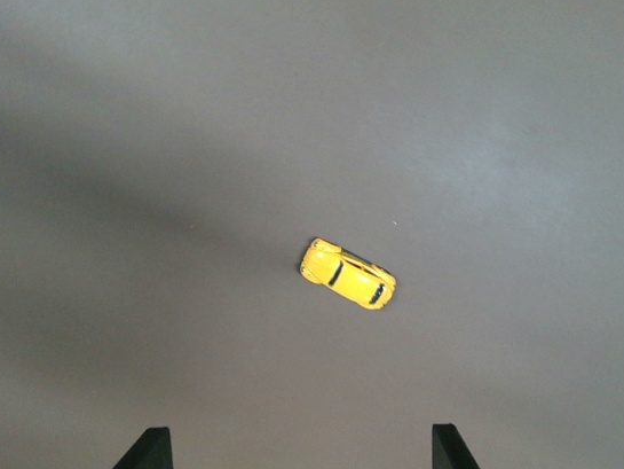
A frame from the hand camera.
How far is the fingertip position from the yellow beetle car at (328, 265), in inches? Around 11.9 inches to the yellow beetle car at (328, 265).
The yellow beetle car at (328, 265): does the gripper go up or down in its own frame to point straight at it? In the tool frame, the vertical direction toward the yellow beetle car at (328, 265) is up.
